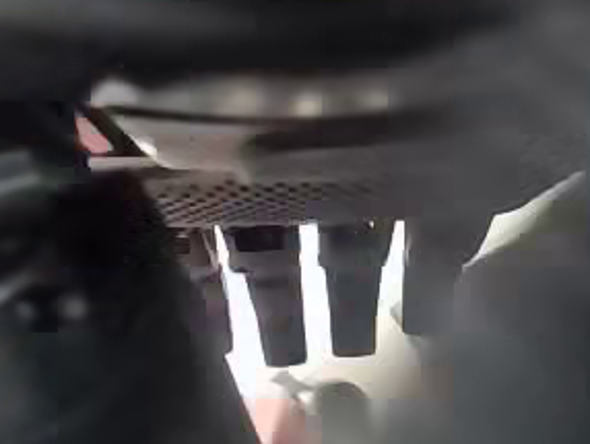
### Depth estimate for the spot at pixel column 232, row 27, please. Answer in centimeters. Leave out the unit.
5.4

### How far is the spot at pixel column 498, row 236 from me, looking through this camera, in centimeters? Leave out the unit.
8.1

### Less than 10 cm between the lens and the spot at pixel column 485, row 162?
yes

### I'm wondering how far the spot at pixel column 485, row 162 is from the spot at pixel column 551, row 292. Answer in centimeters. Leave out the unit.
1.6

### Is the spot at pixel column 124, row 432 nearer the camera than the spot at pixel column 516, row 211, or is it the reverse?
spot at pixel column 124, row 432

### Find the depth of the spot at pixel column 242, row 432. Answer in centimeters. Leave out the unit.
6.8

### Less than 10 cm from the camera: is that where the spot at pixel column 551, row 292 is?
yes

